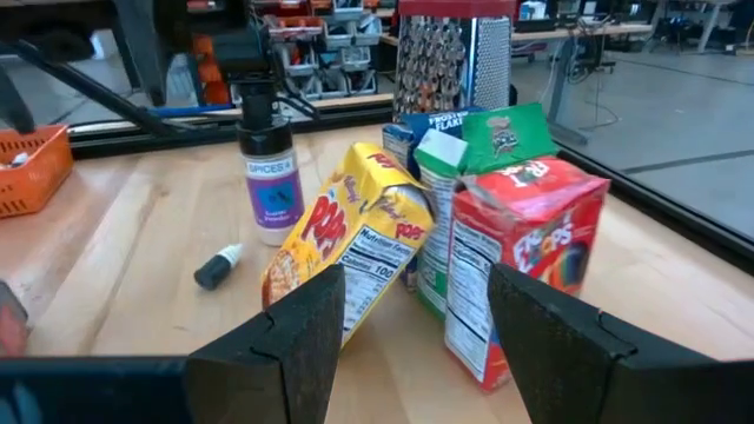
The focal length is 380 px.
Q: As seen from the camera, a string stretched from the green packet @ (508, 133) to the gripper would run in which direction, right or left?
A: left
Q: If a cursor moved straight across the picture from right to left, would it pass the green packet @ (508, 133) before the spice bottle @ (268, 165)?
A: yes
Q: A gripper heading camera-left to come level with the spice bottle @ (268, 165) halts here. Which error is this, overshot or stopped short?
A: stopped short
